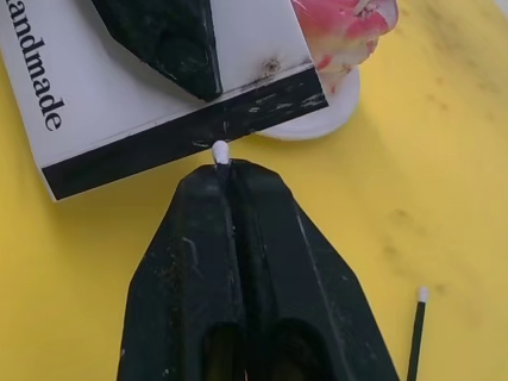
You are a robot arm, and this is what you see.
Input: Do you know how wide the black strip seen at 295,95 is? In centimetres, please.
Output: Approximately 1 cm
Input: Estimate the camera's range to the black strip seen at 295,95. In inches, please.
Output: Approximately 5 in
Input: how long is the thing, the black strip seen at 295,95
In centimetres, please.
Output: Approximately 9 cm
